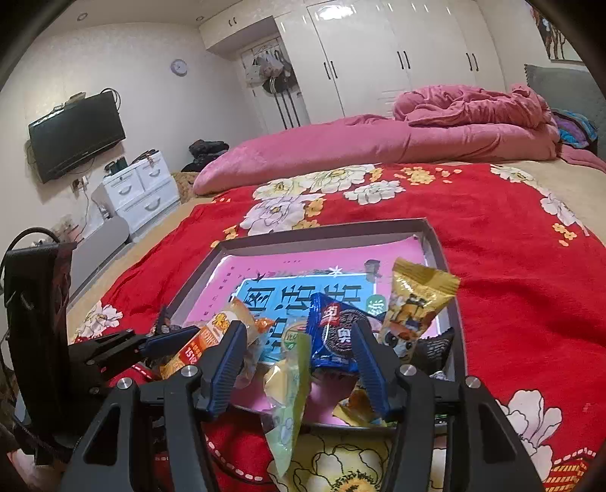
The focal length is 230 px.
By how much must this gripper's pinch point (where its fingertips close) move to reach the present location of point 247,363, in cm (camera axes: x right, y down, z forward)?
(-4.2, 4.0, 3.7)

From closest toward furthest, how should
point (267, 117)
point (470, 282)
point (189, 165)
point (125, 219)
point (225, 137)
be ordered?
1. point (470, 282)
2. point (125, 219)
3. point (189, 165)
4. point (225, 137)
5. point (267, 117)

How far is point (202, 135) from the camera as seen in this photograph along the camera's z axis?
2127 millimetres

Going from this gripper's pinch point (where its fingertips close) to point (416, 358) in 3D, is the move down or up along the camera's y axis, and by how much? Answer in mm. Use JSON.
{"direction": "down", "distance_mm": 26}

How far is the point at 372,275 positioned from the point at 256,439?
0.20 meters

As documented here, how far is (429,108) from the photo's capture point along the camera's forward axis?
20.89 inches

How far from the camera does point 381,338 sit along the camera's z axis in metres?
0.12

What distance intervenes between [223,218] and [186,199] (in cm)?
130.8

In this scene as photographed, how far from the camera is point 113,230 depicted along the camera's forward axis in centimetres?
104.8

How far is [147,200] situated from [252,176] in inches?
44.22

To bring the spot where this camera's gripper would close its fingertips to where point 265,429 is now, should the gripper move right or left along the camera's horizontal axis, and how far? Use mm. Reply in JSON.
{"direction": "left", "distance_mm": 23}

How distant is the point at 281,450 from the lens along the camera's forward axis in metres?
0.10

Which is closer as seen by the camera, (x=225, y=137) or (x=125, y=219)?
(x=125, y=219)

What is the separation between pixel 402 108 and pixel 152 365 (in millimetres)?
1044

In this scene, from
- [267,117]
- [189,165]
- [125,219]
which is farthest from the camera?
[267,117]

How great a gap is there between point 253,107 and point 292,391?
370.1 cm

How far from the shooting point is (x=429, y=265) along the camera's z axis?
219 millimetres

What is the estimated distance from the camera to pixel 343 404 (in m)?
0.14

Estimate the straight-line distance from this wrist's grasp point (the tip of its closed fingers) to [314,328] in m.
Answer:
0.03

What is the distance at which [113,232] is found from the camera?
1.05 metres

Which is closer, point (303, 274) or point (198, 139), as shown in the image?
point (303, 274)

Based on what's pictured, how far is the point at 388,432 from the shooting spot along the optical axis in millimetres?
107

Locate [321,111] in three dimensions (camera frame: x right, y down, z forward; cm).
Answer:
(23.1, -170.8, 217.8)

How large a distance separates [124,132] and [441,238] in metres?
2.08

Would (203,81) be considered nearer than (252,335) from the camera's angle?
No

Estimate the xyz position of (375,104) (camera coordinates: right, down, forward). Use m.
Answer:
(0.789, -1.701, 1.941)

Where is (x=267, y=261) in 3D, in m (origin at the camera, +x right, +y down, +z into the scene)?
(-0.045, -0.005, 0.323)
